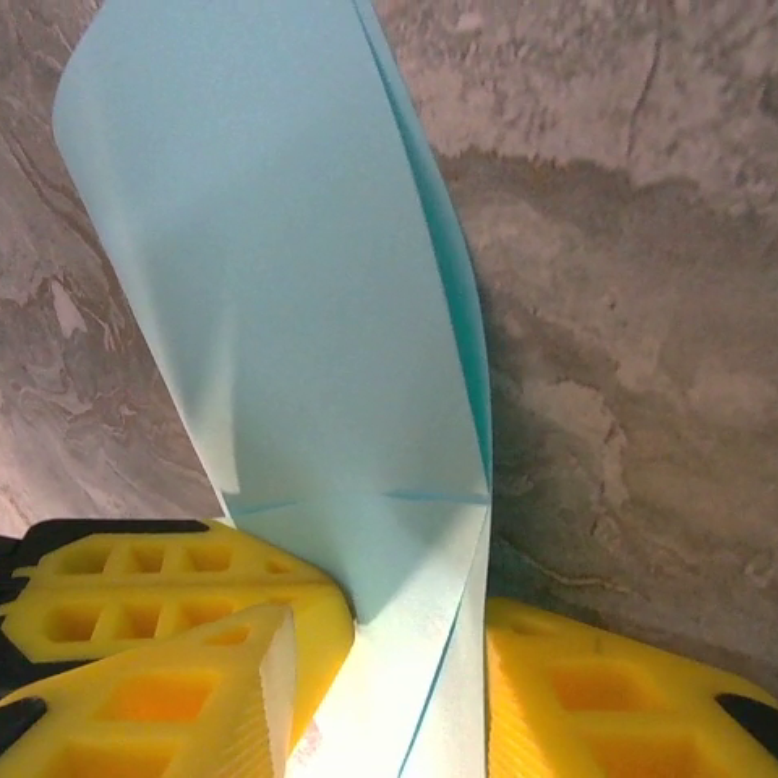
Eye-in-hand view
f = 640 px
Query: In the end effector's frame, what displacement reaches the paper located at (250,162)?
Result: It's 2.2 centimeters to the left, 6.1 centimeters up and 4.4 centimeters forward in the gripper's frame.
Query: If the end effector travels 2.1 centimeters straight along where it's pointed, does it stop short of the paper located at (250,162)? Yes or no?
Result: Yes
